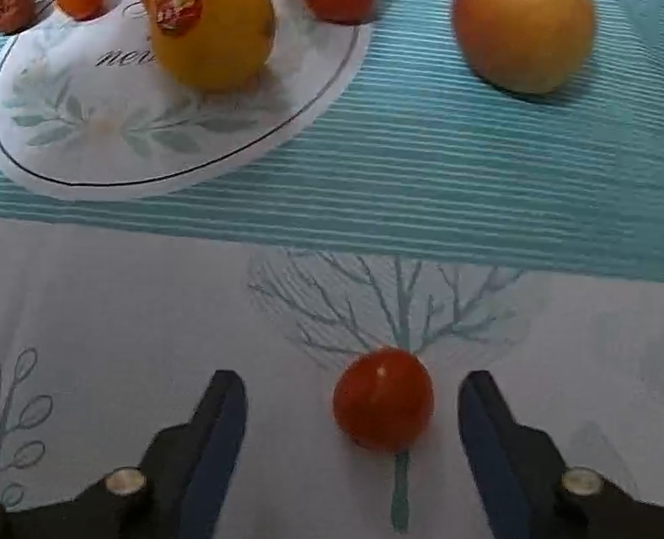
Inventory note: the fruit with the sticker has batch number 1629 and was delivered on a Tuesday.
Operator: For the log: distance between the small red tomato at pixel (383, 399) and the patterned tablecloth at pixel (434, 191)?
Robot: 83 millimetres
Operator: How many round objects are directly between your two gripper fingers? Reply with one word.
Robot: One
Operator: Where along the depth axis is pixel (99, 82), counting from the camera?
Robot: 208 millimetres
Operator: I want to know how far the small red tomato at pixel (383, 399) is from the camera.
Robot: 126 millimetres
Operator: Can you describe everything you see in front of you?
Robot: A small, shiny red fruit that looks like a cherry tomato sits between two dark gripper fingers, on a white cloth printed with a bare tree. Farther back, a teal striped area holds a larger yellow-orange round fruit. At the upper left, a yellow fruit with a red sticker and other reddish or orange items rest on a white oval with leaf decoration.
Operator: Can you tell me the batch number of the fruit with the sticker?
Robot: The batch number of the fruit with the sticker is 1629.
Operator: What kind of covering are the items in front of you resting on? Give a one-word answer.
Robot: Tablecloth
